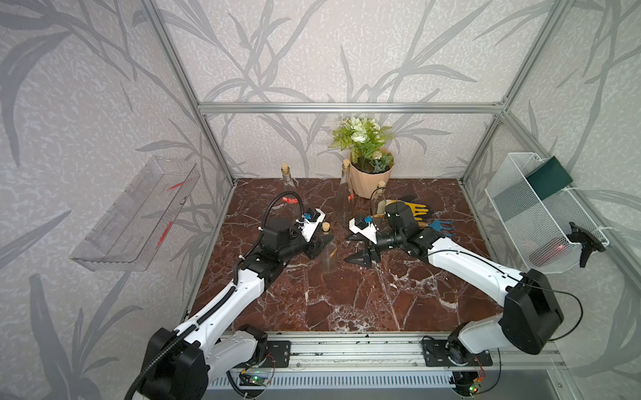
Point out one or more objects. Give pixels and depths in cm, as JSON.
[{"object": "pink flower pot", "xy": [364, 184], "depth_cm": 105.7}, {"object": "black spray bottle trigger", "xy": [590, 242], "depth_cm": 55.2}, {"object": "dark green card", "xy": [549, 178], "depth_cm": 73.9}, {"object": "green artificial plant", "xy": [366, 139], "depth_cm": 96.4}]
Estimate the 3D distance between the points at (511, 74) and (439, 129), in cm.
29.8
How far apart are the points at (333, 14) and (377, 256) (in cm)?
73.7
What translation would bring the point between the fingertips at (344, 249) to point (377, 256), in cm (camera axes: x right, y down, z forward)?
8.8, 0.6, -6.7
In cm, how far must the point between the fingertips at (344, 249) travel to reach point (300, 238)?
14.3
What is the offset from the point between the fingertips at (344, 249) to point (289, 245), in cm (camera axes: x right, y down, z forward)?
-14.9, -2.7, -8.1
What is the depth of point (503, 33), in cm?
79.1
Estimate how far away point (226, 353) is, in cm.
53.2
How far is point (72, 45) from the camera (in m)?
0.53
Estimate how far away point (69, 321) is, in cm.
52.6
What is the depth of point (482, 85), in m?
0.92
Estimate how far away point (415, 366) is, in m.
0.73
